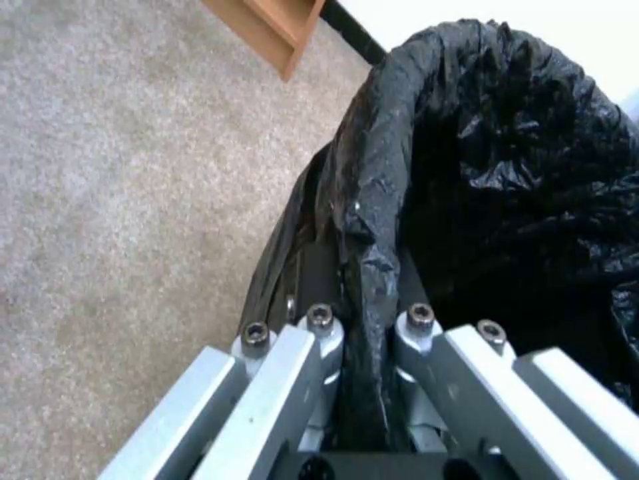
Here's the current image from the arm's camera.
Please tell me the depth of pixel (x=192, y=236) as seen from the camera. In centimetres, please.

40.8

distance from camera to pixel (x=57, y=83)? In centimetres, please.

39.0

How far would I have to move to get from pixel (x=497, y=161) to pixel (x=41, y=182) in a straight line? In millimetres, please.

420

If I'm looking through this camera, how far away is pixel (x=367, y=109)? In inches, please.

5.1

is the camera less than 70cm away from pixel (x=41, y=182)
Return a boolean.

true

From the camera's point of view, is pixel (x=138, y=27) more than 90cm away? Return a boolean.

false

